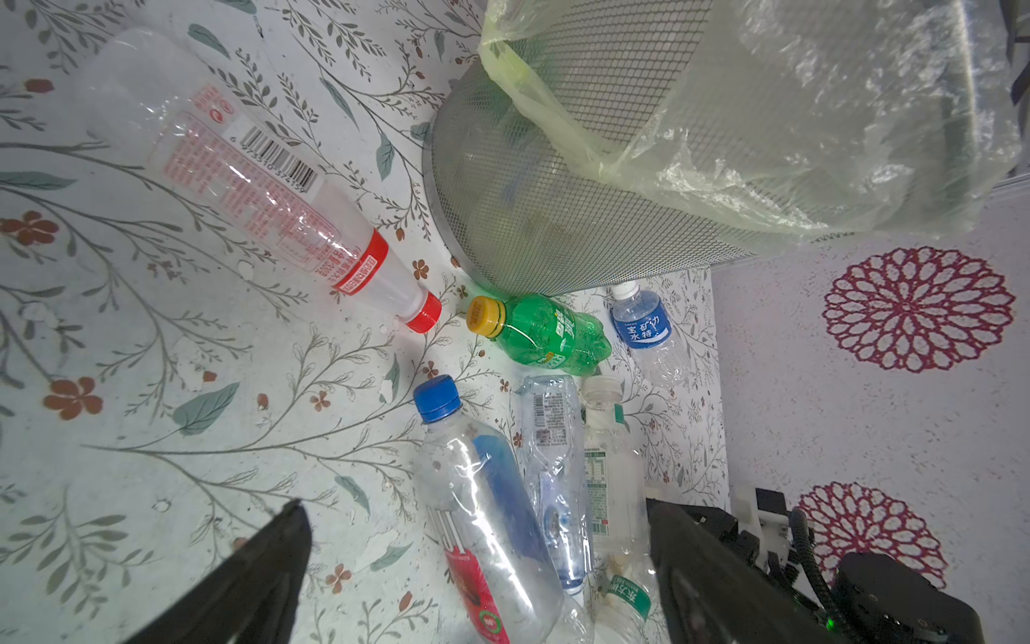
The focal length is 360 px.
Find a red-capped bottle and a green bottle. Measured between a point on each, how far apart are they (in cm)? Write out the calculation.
Red-capped bottle: at (240, 168), depth ≈ 17.2 cm
Green bottle: at (552, 334), depth ≈ 31.3 cm
Offset across the image ≈ 19.1 cm
Depth offset = 31.3 - 17.2 = 14.1 cm
Total distance = √(offset across the image² + depth offset²) = √(19.1² + 14.1²) = 23.7 cm
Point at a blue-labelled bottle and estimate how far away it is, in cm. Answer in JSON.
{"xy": [641, 329], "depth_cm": 45.4}
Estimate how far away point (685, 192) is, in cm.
17.2
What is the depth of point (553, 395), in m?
0.318
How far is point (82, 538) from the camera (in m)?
0.161
